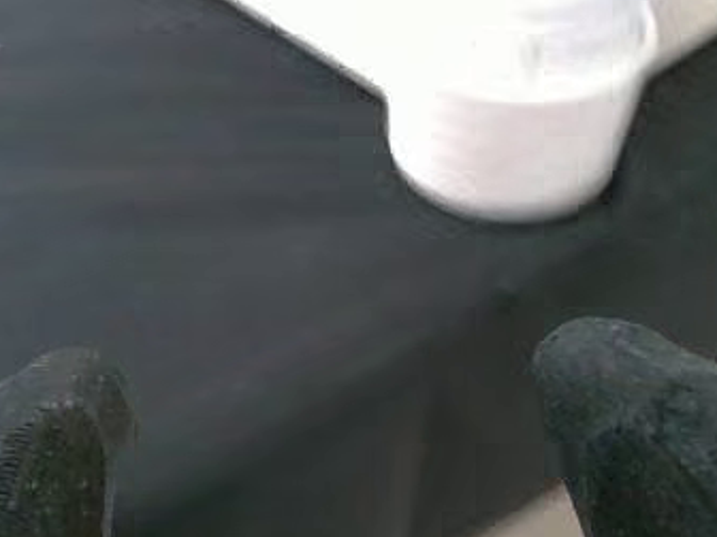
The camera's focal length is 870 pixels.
Q: For this image, determine the depth of the spot at pixel (383, 382). Answer in millimetres.
A: About 184 millimetres
Q: What distance is the spot at pixel (180, 156) from the camera at in millimetres?
A: About 222 millimetres
Q: Report the depth value at the spot at pixel (135, 1). Answer in millimetres.
A: About 276 millimetres
Q: Please compute the straight-line distance between the spot at pixel (135, 1) and the spot at pixel (180, 156). Answer in millimetres.
A: About 83 millimetres
